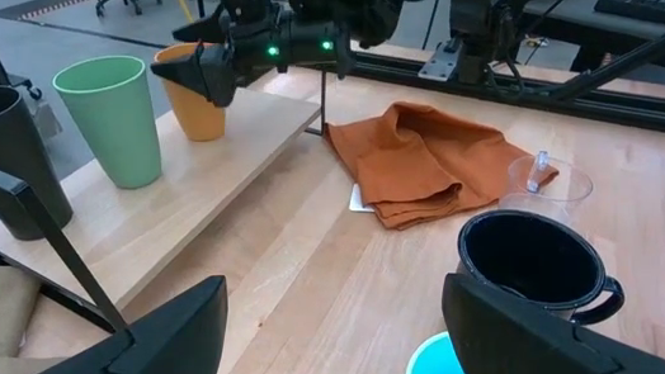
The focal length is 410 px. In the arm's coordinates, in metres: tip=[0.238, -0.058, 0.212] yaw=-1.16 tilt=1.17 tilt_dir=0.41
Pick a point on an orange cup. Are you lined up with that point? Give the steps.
Orange cup: at (201, 118)
Where the gripper would land, going straight down: below the image
Error right in the image ≈ -0.131 m
Error up in the image ≈ 0.390 m
Image right, in the arm's axes = (cos(yaw), sin(yaw)) = (cos(-1.16), sin(-1.16)) = (0.399, -0.917)
Image up, in the arm's axes = (-sin(yaw), cos(yaw)) = (0.917, 0.399)
Move = error right × image right + error up × image up = -0.131 × (0.399, -0.917) + 0.390 × (0.917, 0.399) = (0.305, 0.276) m
New position = tip + move = (0.238, -0.058) + (0.305, 0.276) = (0.543, 0.218) m
Distance to move = √(0.305² + 0.276²) = 0.411 m
Lined up (within 0.02 m)? 0.411 ≥ 0.02, so no
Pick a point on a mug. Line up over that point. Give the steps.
Mug: at (526, 254)
Where the gripper would land, going straight down: below the image
Error right in the image ≈ 0.190 m
Error up in the image ≈ 0.179 m
Image right, in the arm's axes = (cos(yaw), sin(yaw)) = (cos(-1.16), sin(-1.16)) = (0.399, -0.917)
Image up, in the arm's axes = (-sin(yaw), cos(yaw)) = (0.917, 0.399)
Move = error right × image right + error up × image up = 0.190 × (0.399, -0.917) + 0.179 × (0.917, 0.399) = (0.240, -0.103) m
New position = tip + move = (0.238, -0.058) + (0.240, -0.103) = (0.478, -0.161) m
Distance to move = √(0.240² + (-0.103)²) = 0.261 m
Lined up to begin with (within 0.02 m)? 0.261 ≥ 0.02, so no
